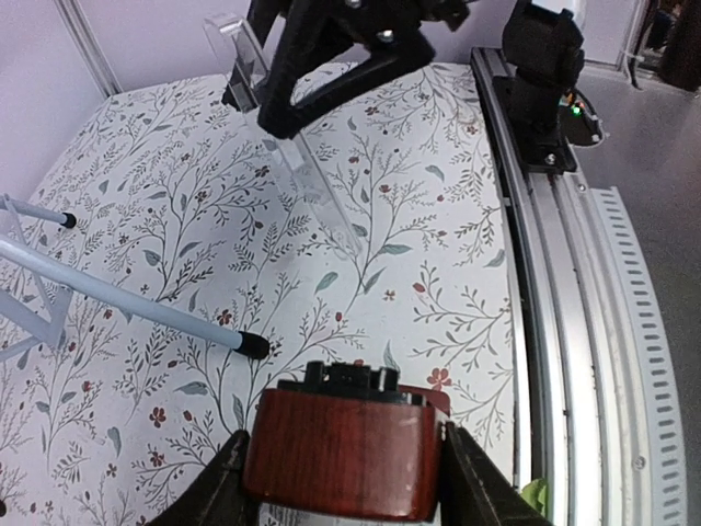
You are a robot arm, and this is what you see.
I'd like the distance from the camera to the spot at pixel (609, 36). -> 0.460 m
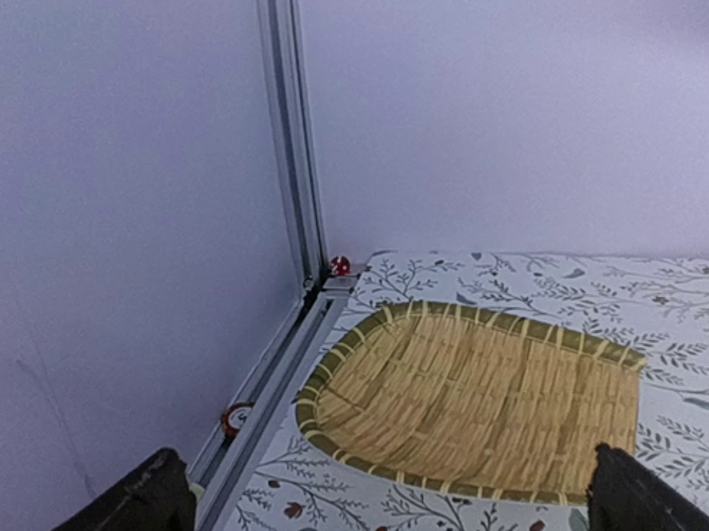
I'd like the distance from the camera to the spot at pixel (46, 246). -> 0.222 m
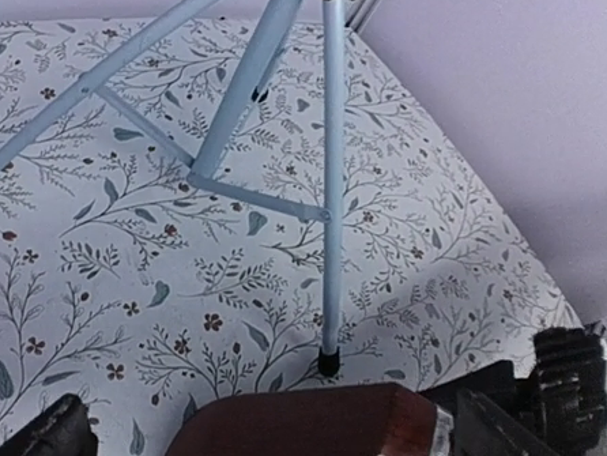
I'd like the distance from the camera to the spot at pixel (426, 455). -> 0.170 m
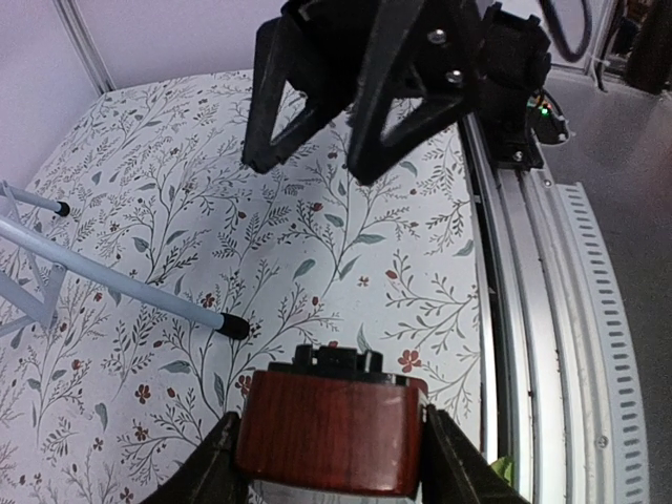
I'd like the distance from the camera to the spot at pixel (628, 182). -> 0.351 m
